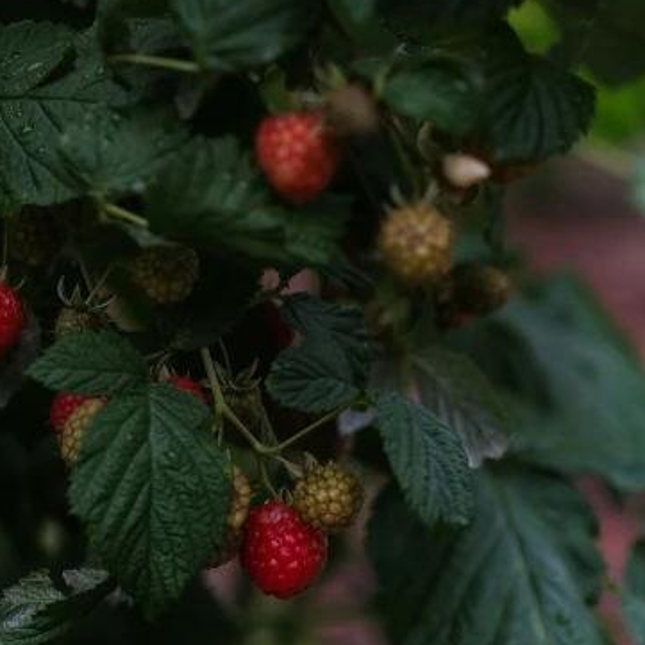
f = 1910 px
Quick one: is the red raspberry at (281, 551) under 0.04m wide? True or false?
True.

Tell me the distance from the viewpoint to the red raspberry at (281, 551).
Roughly 0.412m.

